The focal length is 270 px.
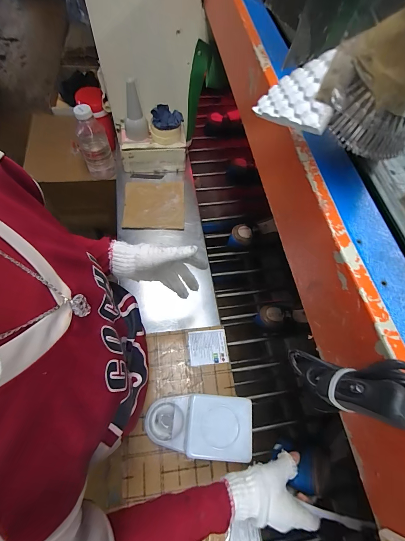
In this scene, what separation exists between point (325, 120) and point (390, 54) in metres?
0.047

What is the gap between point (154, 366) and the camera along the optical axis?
23.59 inches

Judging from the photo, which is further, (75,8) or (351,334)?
(75,8)

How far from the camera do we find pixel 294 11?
276 millimetres

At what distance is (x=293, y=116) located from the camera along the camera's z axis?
0.205 m

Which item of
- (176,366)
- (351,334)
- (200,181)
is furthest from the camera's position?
(200,181)

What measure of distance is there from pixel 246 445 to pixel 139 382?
0.670ft

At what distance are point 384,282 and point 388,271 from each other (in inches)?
0.51

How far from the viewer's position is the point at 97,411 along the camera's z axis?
0.838 ft

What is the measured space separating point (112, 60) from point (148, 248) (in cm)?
55.5

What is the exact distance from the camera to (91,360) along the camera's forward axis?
0.840 ft

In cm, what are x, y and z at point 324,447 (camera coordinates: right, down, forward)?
(21.3, 30.9, 48.0)

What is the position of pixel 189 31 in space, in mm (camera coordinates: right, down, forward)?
(-32, -578, 665)

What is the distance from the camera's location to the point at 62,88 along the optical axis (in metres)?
1.116

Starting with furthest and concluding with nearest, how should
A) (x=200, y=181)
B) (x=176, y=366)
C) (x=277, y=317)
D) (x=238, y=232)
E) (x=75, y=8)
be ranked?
(x=75, y=8) → (x=200, y=181) → (x=238, y=232) → (x=277, y=317) → (x=176, y=366)

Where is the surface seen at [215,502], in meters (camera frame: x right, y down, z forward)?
(0.018, 0.320, 0.379)

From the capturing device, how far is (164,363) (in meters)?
0.604

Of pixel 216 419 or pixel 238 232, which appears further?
pixel 238 232

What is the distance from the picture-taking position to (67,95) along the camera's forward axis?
43.74 inches

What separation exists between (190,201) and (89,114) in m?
0.373

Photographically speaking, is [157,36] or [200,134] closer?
[157,36]

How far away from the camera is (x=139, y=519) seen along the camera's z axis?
0.347m

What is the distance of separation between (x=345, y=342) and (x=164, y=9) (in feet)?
2.575
